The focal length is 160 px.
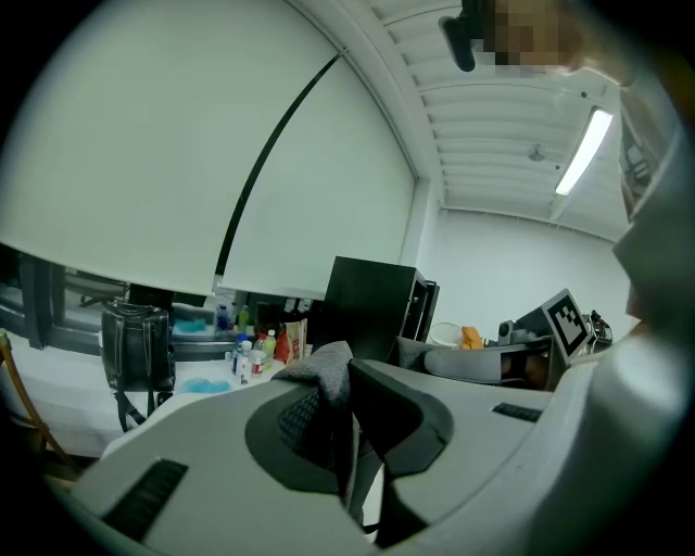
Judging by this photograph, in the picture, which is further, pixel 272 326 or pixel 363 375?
pixel 272 326

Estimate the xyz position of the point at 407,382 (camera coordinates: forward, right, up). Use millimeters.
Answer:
(74, 31, -54)

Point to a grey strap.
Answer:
(325,367)

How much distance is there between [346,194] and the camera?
1014 millimetres

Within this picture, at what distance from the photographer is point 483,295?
2.154 m

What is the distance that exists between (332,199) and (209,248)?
2.318ft

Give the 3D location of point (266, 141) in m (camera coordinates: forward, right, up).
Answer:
(0.546, -0.355, 0.598)

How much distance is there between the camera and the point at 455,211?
252.4cm

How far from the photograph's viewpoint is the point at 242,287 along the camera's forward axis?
2.074ft

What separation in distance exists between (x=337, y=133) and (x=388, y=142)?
750 millimetres

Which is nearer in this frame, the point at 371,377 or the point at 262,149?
the point at 371,377

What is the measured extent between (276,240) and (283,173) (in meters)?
0.321

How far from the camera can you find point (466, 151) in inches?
58.65

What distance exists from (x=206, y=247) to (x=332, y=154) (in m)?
0.836

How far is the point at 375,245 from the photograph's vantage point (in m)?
1.423

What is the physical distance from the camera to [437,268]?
257.9 centimetres

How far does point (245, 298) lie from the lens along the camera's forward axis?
1.056m

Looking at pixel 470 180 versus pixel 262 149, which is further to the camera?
pixel 470 180
